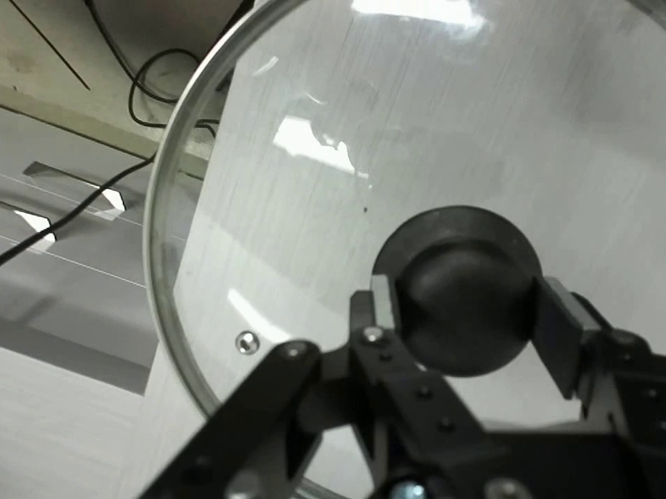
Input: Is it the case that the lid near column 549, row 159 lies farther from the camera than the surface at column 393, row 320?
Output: Yes
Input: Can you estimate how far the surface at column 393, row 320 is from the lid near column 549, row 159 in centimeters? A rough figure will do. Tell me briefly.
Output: Roughly 28 cm.
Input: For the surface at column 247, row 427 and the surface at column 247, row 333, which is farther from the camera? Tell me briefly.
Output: Probably the surface at column 247, row 333.
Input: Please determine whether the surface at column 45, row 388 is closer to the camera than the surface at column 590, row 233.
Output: No
